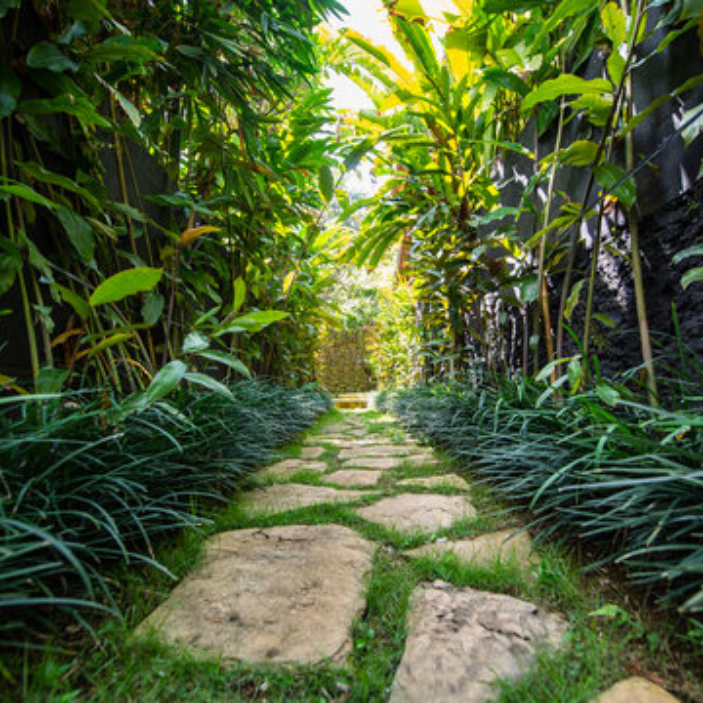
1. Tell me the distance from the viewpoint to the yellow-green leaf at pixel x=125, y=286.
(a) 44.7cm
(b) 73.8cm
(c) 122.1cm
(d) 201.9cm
(c)
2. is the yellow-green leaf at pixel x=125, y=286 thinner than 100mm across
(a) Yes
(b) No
(a)
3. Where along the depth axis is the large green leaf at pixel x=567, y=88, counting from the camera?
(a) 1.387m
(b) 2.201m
(a)
